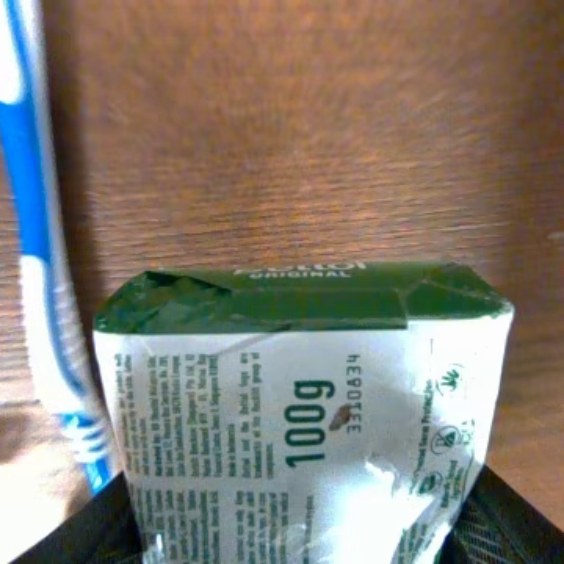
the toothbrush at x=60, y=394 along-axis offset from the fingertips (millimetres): 21
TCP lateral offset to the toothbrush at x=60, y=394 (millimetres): 56 left
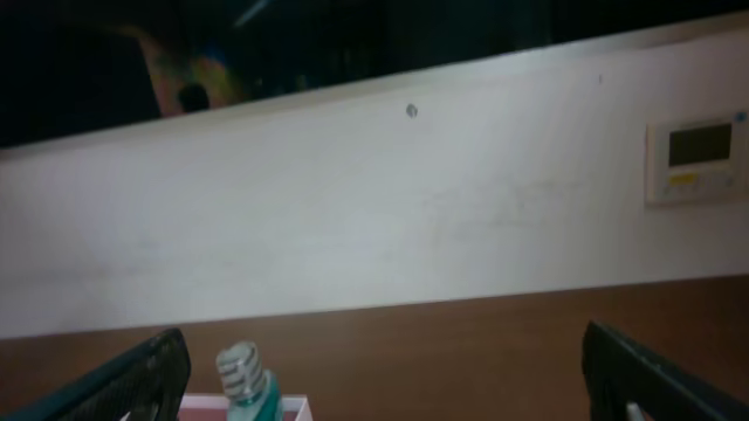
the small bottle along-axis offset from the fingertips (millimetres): 137
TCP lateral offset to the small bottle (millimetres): 94 left
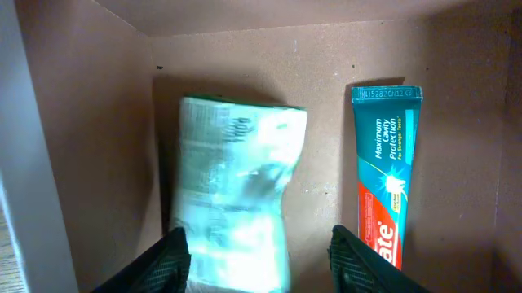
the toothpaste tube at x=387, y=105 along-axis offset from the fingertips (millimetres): 58
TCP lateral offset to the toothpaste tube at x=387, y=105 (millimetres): 64 right
